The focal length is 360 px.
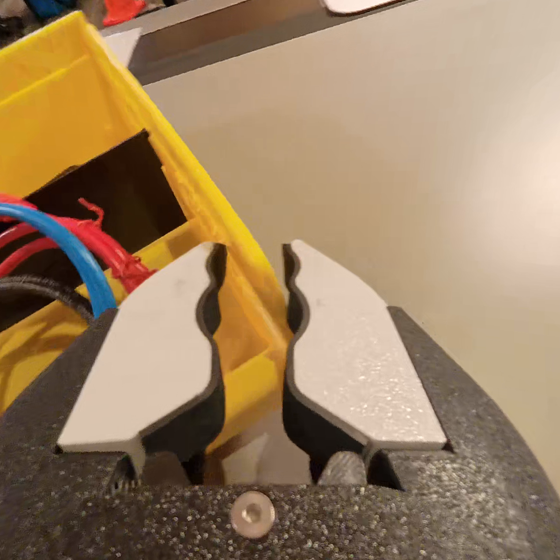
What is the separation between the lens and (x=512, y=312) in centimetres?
18.7

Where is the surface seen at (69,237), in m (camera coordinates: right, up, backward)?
(-0.090, 0.018, -0.145)

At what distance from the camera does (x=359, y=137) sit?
27.3cm

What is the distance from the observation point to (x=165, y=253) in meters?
0.233

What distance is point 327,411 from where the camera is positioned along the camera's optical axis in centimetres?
6.9

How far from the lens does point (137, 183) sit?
20.6 centimetres

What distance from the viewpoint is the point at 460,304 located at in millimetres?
194

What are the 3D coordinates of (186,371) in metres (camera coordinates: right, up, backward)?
(-0.020, -0.019, -0.075)

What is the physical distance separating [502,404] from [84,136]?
341 mm

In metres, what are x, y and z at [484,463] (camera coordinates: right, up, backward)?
(0.034, -0.031, -0.063)

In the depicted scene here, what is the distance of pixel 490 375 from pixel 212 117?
0.295 meters

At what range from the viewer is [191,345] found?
0.266 feet

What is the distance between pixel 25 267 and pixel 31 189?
0.396 ft

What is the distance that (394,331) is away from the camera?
8.9cm

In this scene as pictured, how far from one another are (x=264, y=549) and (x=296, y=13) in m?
0.483

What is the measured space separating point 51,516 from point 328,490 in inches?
1.61

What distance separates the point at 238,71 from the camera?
35.7cm
